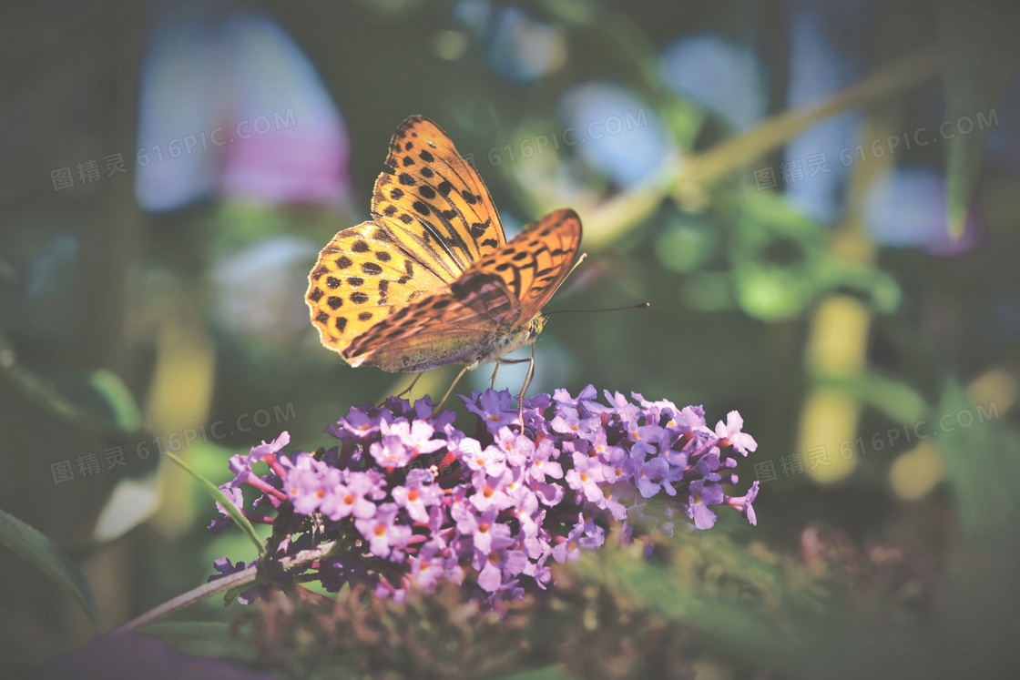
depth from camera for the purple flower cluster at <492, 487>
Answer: roughly 0.140 m
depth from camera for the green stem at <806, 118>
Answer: roughly 0.264 m
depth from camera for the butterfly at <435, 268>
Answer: roughly 0.177 m
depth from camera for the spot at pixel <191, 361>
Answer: roughly 0.265 m
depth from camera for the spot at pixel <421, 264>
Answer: roughly 0.176 m
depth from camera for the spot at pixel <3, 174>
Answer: roughly 0.272 m
